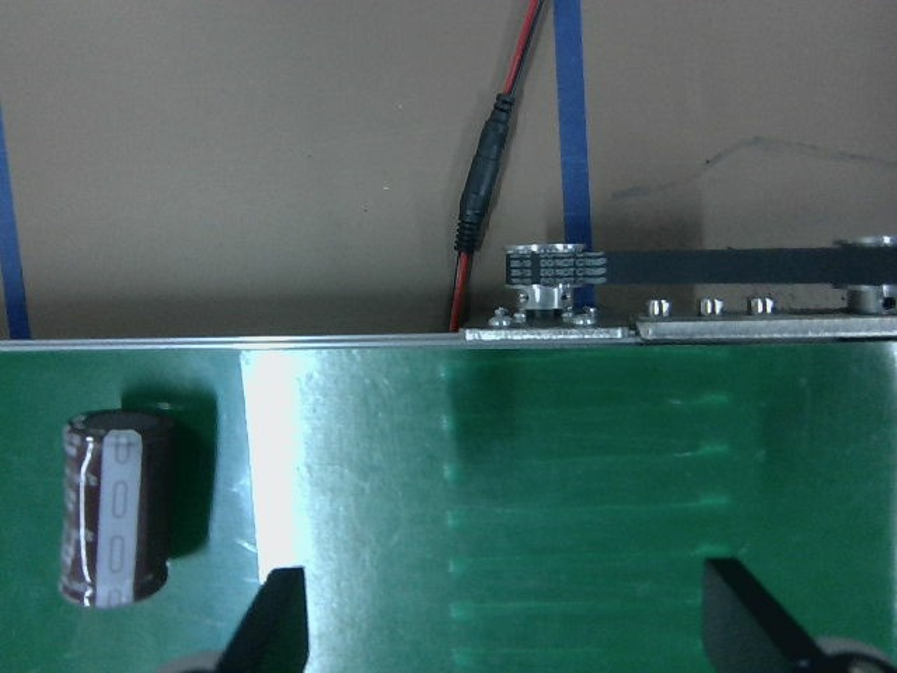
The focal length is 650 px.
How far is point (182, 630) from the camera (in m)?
0.22
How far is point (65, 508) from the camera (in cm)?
21.6
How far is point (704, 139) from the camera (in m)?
0.24
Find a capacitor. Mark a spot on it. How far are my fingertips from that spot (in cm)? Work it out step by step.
Where the fingertips would meet: pixel (500, 575), depth: about 16.0 cm
Capacitor: pixel (117, 449), depth: about 19.7 cm
Forward = object depth - fingertip depth = 19.7 - 16.0 = 3.7 cm
Right of the fingertips: about -11.4 cm
Down from the fingertips: about -2.4 cm
Distance = sqrt(forward^2 + right^2 + down^2) = sqrt(3.7^2 + (-11.4)^2 + (-2.4)^2) = 12.2 cm
